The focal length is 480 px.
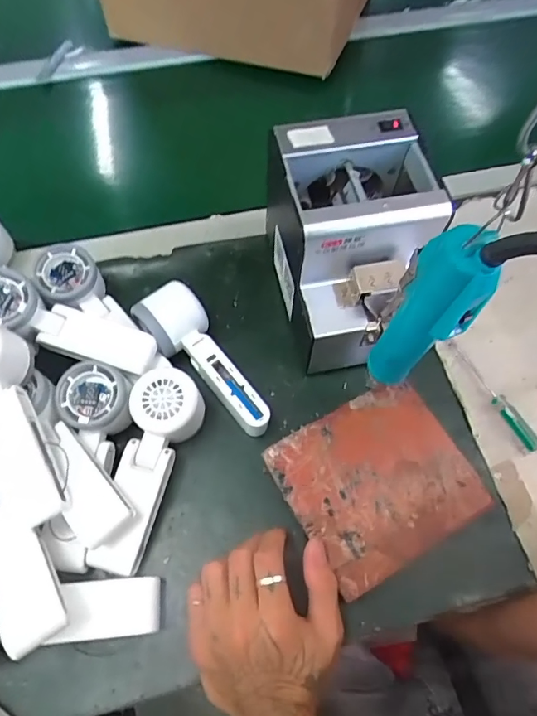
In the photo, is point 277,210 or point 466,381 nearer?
point 466,381

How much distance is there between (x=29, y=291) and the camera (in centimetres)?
42.1

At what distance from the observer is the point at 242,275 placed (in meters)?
0.521

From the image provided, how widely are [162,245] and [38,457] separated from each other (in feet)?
0.886

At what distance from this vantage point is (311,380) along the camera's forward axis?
47.2cm

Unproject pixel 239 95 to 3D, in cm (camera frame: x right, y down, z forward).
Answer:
(-4.5, -41.0, 75.0)

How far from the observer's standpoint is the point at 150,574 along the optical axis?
391 millimetres

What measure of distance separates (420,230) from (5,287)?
36.1 centimetres

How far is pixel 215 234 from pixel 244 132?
1.261 feet

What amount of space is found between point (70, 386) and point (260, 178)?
2.370ft

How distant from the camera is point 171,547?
0.401 meters

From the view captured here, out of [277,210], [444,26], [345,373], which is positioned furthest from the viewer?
[444,26]

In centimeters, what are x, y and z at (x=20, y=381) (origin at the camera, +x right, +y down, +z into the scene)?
(-20.7, 2.0, 39.9)

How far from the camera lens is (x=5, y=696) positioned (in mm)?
354

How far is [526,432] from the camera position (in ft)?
1.430

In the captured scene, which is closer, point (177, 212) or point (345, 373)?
point (345, 373)

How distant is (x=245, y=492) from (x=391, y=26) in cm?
76.7

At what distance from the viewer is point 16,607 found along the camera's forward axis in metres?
0.326

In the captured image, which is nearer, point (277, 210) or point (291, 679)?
point (291, 679)

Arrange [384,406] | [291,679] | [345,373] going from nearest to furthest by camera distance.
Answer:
[291,679], [384,406], [345,373]

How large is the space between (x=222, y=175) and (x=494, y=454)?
2.512ft

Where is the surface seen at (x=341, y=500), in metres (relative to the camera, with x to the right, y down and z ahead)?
(0.059, 0.114, 0.384)

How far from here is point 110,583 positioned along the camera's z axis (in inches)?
14.58
